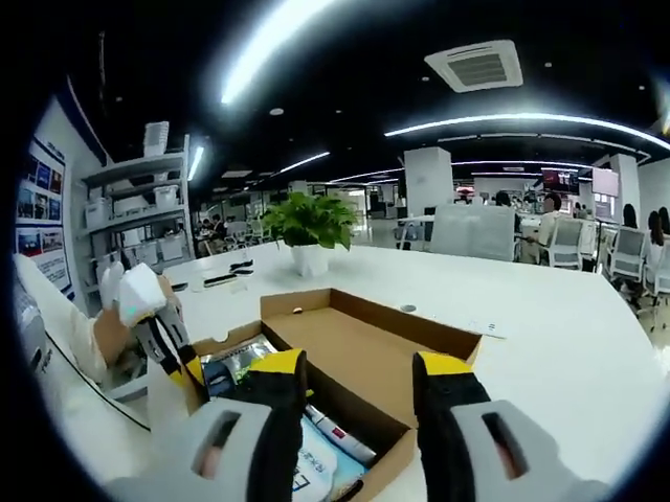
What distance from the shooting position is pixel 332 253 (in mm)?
1260

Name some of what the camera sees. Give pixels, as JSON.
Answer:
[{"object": "white table", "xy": [565, 345]}]

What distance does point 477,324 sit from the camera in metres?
0.411

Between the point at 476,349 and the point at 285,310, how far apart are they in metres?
0.313

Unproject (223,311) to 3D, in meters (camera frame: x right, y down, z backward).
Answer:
(-0.389, 0.167, -0.564)

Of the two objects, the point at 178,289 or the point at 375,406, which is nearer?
the point at 375,406

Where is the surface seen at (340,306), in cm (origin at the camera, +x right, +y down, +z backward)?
(-2.4, 10.0, -41.8)

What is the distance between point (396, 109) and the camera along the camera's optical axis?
283.0 cm

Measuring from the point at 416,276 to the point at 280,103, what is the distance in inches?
119.52

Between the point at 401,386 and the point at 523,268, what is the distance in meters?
0.833

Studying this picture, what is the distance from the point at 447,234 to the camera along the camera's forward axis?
1089 millimetres

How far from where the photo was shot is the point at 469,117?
275.8 centimetres

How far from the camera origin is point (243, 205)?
4947mm

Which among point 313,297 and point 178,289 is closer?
point 313,297

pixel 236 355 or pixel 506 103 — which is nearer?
pixel 236 355

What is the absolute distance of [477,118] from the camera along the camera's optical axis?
2725 millimetres

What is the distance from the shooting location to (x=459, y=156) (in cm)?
490.2

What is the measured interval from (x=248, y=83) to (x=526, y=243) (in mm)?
3996
